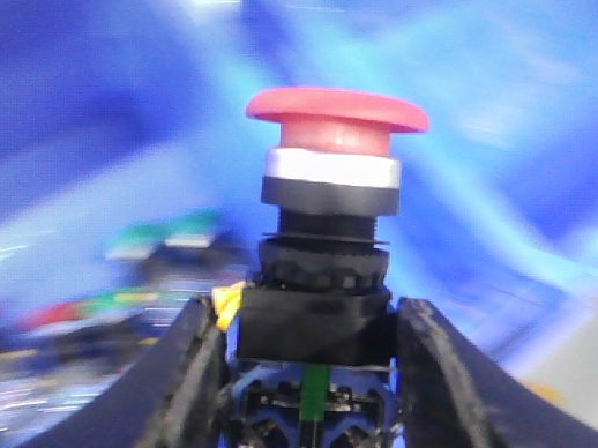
(1) From where this photo was taken, how far away is the spot at (261, 411)? Report lengths in inches.
Solution: 4.7
(2) From where this photo was taken, how far away is the spot at (80, 291)? Report lengths in inches.
Solution: 15.1
(3) From where this photo was taken, how far away is the spot at (181, 430)? Report lengths in inches.
Solution: 3.4
(4) From where this photo was taken, how far away is the spot at (107, 307)? Report lengths in inches.
Solution: 13.9
